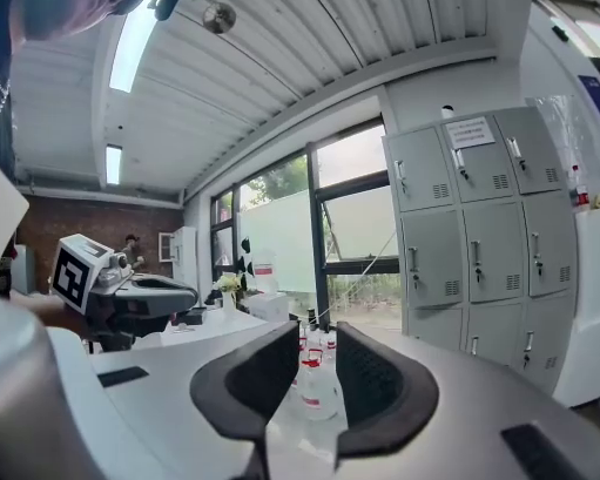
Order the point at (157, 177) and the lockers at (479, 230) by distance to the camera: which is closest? The lockers at (479, 230) are nearer.
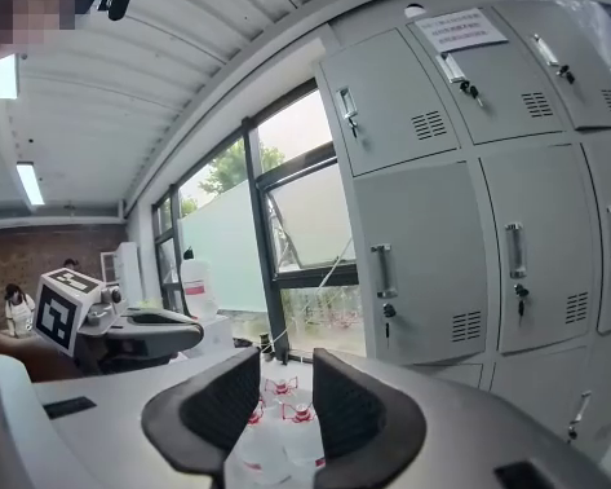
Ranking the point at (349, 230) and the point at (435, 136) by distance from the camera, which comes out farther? The point at (349, 230).
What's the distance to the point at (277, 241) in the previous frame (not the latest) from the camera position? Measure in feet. Depth: 8.1 ft.
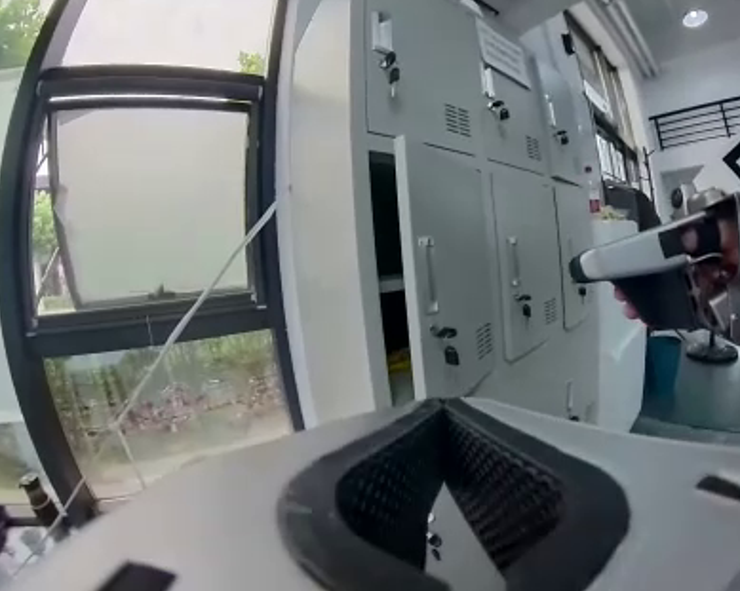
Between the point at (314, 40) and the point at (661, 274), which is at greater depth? The point at (314, 40) is more distant.
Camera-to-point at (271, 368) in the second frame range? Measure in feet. About 4.7 ft.
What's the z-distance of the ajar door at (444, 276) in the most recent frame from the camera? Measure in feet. Looks like 1.4 ft.
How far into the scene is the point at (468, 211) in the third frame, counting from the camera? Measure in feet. The point at (468, 211) in the third frame sits about 1.6 ft away.
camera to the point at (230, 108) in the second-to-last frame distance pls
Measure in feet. Approximately 4.8 ft.
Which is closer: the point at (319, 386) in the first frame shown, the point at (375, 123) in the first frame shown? The point at (319, 386) in the first frame shown is nearer.
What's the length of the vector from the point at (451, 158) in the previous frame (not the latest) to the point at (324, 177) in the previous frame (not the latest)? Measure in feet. Straight line: 3.6 ft.
